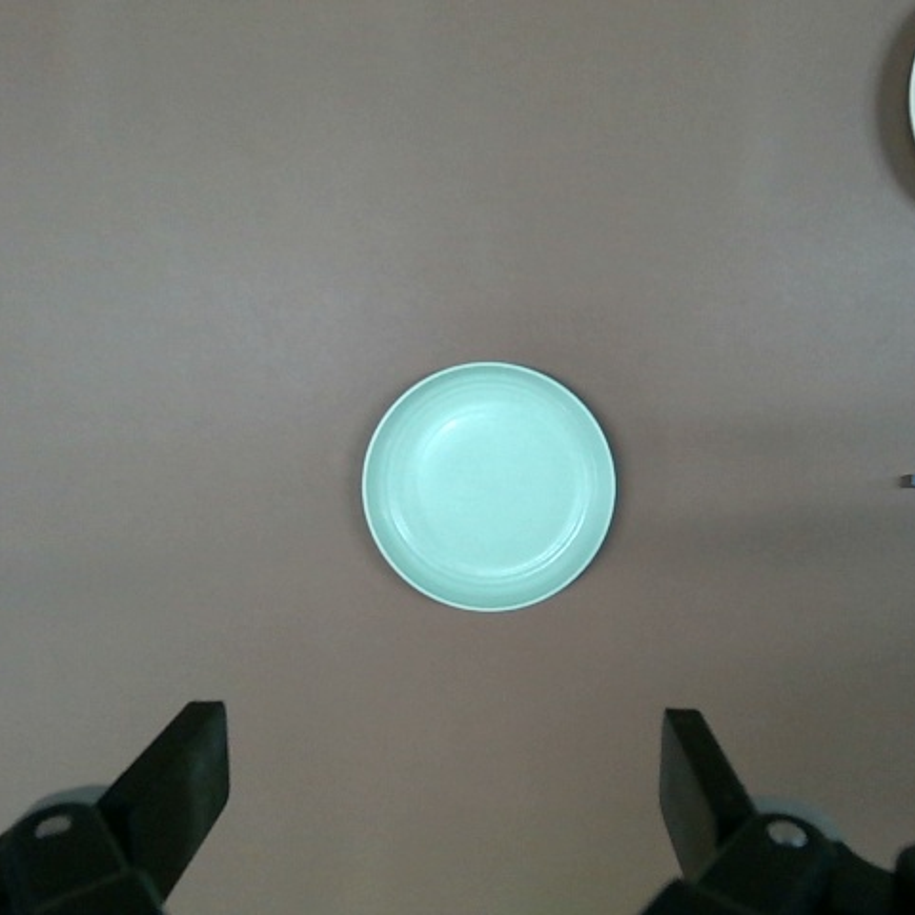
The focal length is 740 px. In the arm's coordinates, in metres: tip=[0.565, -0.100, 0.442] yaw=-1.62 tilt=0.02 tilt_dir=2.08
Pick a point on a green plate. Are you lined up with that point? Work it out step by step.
Green plate: at (488, 487)
Spot straight below the gripper: (490, 487)
Gap right in the picture ≈ -0.001 m
Gap up in the picture ≈ 0.000 m
Picture right, in the arm's axes = (cos(yaw), sin(yaw)) = (cos(-1.62), sin(-1.62)) = (-0.049, -0.999)
Picture up, in the arm's axes = (-sin(yaw), cos(yaw)) = (0.999, -0.049)
Move = gap right × picture right + gap up × picture up = -0.001 × (-0.049, -0.999) + 0.000 × (0.999, -0.049) = (0.000, 0.001) m
Goal = tip + move = (0.565, -0.100) + (0.000, 0.001) = (0.565, -0.099) m
Distance to move = √(0.000² + 0.001²) = 0.001 m
Lined up (within 0.02 m)? 0.001 < 0.02, so yes
